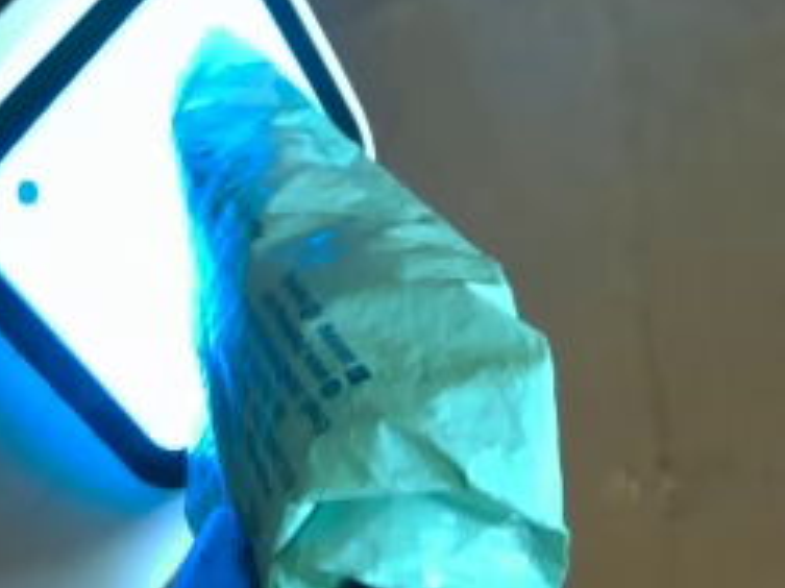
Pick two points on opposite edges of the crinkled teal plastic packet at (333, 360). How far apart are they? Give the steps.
Actual span: about 3.4 cm
Edges: (208, 366), (548, 351)
Span in the image = sqrt((548 - 208)^2 + (366 - 351)^2) = 340 px
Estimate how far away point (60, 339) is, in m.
0.144
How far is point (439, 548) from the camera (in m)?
0.083
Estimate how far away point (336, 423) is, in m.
0.086
